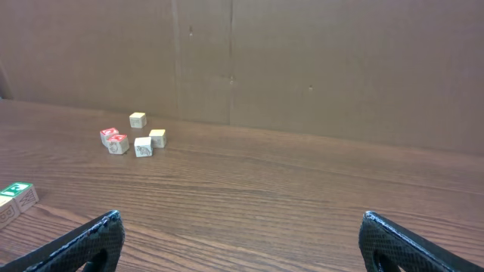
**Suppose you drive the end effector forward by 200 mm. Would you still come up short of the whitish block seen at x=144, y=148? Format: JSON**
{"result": true}

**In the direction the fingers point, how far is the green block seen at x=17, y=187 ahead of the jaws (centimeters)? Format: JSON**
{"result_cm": 21.2}

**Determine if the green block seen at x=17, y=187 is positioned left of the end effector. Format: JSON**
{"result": true}

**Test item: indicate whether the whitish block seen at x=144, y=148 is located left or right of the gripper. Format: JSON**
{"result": "left"}

